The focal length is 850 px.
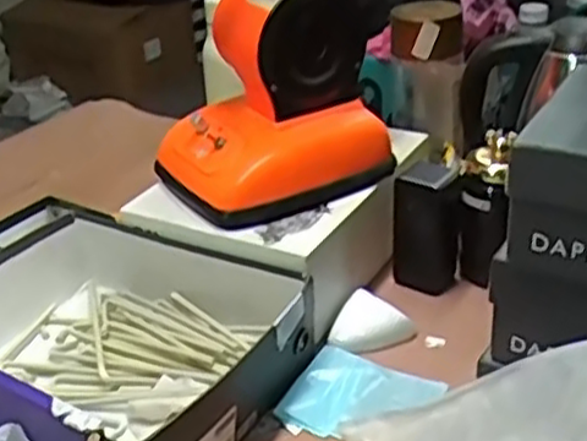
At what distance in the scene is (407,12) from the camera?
0.94 m

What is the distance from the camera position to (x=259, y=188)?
0.83 m

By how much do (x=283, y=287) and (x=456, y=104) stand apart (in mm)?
326

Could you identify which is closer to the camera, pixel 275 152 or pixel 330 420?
pixel 330 420

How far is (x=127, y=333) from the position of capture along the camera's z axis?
83.0 cm

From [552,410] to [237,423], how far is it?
0.870ft

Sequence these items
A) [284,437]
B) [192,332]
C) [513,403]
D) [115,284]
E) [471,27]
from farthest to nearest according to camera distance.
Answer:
[471,27] → [115,284] → [192,332] → [284,437] → [513,403]

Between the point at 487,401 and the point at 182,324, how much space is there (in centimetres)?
33.7

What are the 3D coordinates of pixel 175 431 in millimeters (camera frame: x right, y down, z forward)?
(-88, 157, 627)

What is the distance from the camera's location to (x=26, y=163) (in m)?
1.21

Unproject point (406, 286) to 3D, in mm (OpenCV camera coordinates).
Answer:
(119, 69, 898)

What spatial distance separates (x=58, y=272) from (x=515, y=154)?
0.56 meters

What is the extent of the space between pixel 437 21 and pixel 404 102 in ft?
0.48

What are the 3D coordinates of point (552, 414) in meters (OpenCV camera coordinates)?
(0.163, 0.122, 0.540)

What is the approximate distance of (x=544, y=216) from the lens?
21.72 inches

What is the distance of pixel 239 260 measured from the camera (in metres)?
0.80

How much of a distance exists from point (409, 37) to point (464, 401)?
1.585 feet

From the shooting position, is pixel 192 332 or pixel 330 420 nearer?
pixel 330 420

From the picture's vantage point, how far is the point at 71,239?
35.39 inches

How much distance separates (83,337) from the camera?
823 millimetres

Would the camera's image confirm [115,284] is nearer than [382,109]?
Yes

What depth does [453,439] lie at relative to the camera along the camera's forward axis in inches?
23.57

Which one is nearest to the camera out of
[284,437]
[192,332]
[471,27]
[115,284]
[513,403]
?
[513,403]
